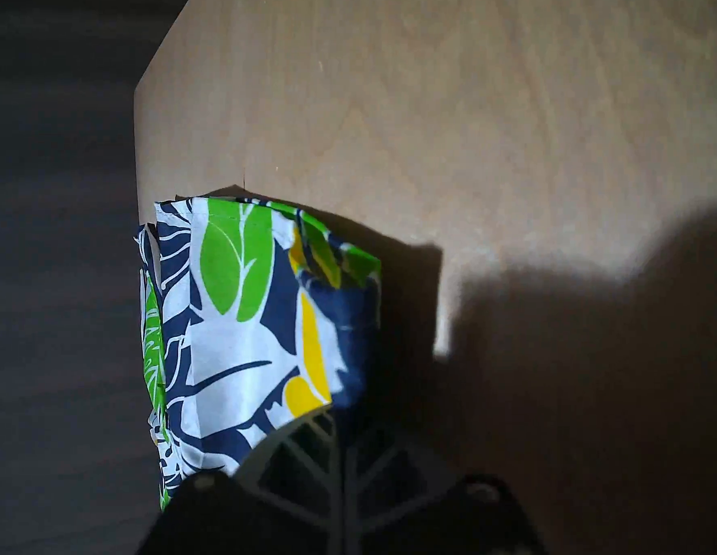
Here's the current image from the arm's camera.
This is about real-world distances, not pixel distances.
The segment joining the point at [316, 118] and the point at [180, 39] has a length of 20.2 centimetres.
Between the point at [23, 29] and the leg hem at [258, 345], the object deeper in the scene is the point at [23, 29].
The front-to-back separation from the point at [486, 96] back to the point at [238, 277] is 9.0 centimetres.
Between the point at [432, 220] and the point at [180, 39], the greater distance from the camera belongs to the point at [180, 39].
